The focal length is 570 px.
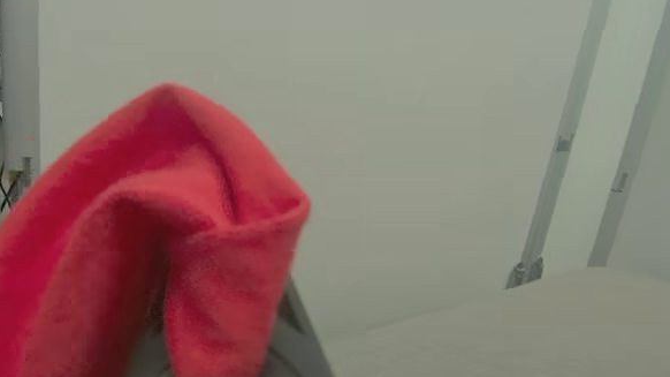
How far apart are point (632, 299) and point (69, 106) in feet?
1.998

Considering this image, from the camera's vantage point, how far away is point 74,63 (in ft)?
1.855

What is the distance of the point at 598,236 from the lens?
934 mm

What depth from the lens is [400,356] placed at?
45.9cm

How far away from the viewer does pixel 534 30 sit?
0.899 metres

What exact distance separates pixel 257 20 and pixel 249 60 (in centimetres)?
5.0

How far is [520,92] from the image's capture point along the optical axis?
92.5 cm

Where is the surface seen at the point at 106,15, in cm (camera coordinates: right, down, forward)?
(-24.5, -18.6, 57.4)

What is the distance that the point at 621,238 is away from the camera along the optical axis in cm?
89.4

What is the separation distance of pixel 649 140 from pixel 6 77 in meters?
0.843

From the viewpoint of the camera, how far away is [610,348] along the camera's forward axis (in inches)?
20.87

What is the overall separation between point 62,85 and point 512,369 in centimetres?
49.3

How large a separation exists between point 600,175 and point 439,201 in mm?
234

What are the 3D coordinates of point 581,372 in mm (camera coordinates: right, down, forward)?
(180, 137, 483)

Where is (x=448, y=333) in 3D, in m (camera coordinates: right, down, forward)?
(0.088, 0.118, 0.506)

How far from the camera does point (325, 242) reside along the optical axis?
0.840 metres

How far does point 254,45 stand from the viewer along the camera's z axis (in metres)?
0.696
